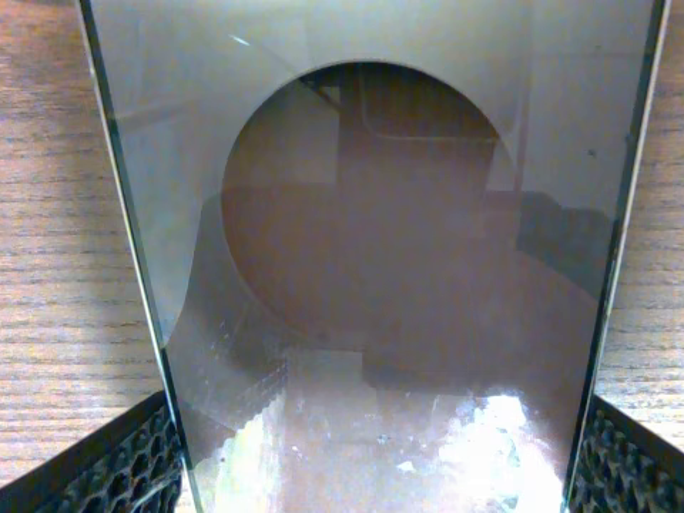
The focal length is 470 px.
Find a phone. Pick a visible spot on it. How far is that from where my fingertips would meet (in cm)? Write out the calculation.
Where the fingertips would meet: at (375, 420), depth ≈ 9.5 cm
Phone: at (374, 150), depth ≈ 7.7 cm
Ahead = object depth - fingertip depth = 7.7 - 9.5 = -1.8 cm
Right of the fingertips ≈ 0.0 cm
Down from the fingertips ≈ -5.1 cm
Distance = √(ahead² + right² + down²) = √((-1.8)² + 0.0² + (-5.1)²) = 5.4 cm
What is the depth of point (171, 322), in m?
0.09
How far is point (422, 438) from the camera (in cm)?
9.6
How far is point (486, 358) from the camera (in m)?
0.09
